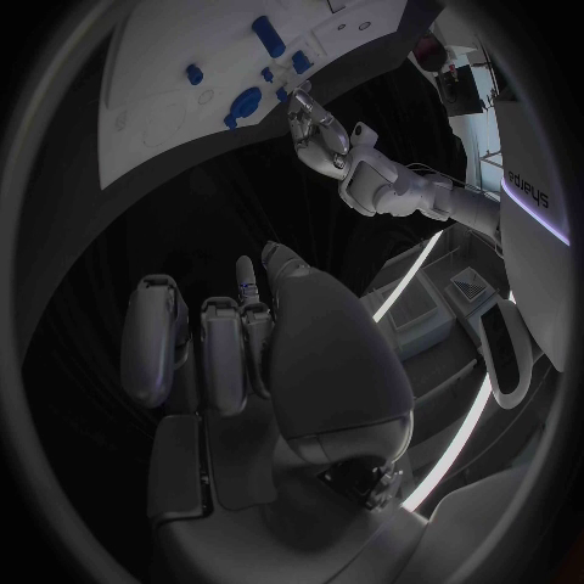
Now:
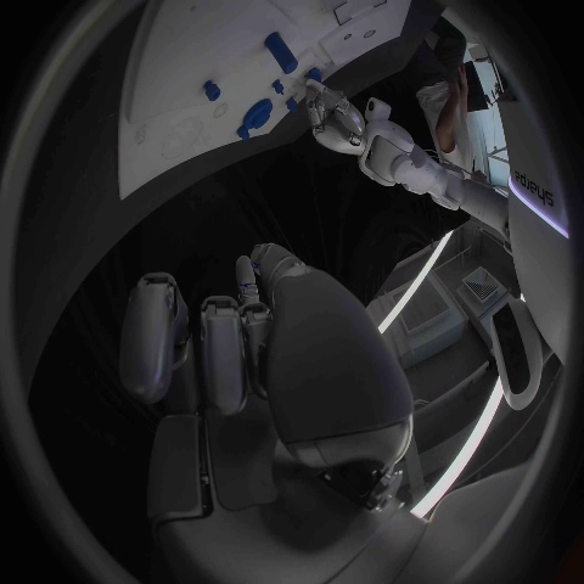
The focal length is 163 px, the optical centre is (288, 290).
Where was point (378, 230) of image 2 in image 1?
[368, 227]
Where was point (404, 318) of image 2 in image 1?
[393, 314]
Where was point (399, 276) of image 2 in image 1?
[388, 274]
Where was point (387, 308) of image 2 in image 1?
[376, 305]
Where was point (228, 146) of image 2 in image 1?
[214, 135]
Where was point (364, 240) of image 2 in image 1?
[354, 236]
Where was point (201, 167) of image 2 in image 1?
[186, 157]
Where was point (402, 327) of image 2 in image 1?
[390, 324]
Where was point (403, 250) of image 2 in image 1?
[392, 247]
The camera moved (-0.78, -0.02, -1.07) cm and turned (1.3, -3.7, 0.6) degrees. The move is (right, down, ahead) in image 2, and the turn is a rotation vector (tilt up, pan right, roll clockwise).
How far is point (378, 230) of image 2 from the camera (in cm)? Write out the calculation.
Same point in image 1: (368, 227)
Lens distortion: too large to triangulate
Depth ≈ 104.2 cm
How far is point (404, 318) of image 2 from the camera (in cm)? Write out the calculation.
Same point in image 1: (393, 314)
Lens distortion: too large to triangulate
Depth ≈ 207.4 cm
